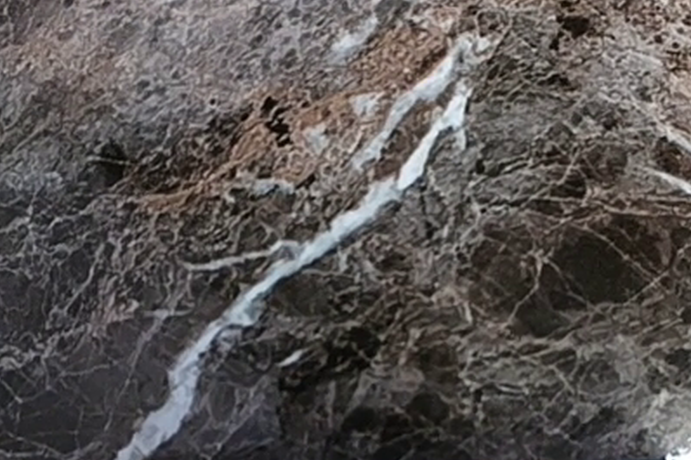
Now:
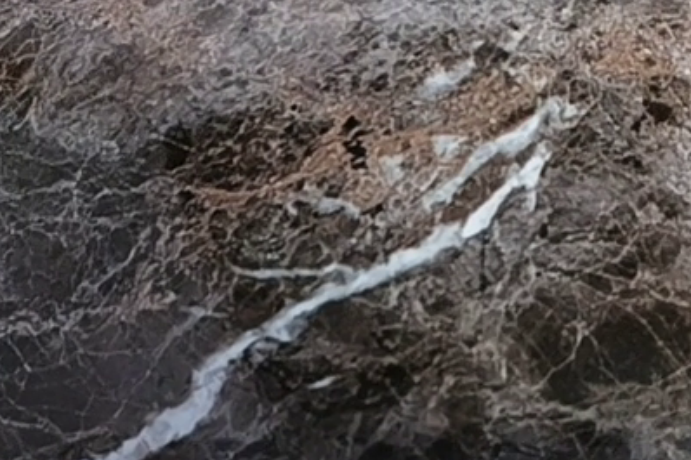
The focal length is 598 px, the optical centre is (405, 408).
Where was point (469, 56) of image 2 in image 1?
[371, 13]
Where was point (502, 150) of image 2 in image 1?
[422, 96]
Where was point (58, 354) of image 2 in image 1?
[43, 381]
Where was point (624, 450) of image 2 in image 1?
[611, 374]
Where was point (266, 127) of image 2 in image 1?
[190, 126]
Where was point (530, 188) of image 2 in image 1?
[457, 127]
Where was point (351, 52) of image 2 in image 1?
[256, 37]
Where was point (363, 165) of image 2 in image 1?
[289, 141]
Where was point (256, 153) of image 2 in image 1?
[186, 153]
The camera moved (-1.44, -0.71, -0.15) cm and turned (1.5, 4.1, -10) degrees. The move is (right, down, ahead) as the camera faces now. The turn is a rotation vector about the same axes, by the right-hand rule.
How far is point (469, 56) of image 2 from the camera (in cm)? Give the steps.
Same point in image 1: (371, 13)
Lens distortion: too large to triangulate
Estimated depth ≈ 11.4 cm
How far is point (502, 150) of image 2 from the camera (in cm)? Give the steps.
Same point in image 1: (422, 96)
Lens distortion: too large to triangulate
Estimated depth ≈ 12.0 cm
